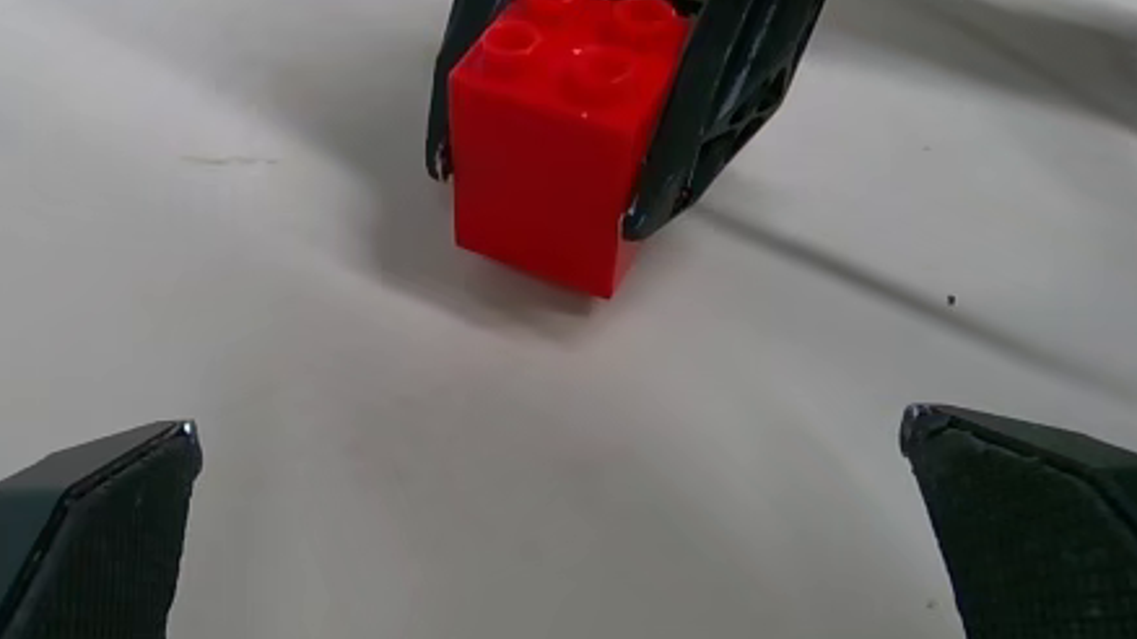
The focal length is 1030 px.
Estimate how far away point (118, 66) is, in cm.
23.3
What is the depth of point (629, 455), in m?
0.16
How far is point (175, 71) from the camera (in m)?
0.23
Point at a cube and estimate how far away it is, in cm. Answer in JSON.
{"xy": [564, 123], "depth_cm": 15.6}
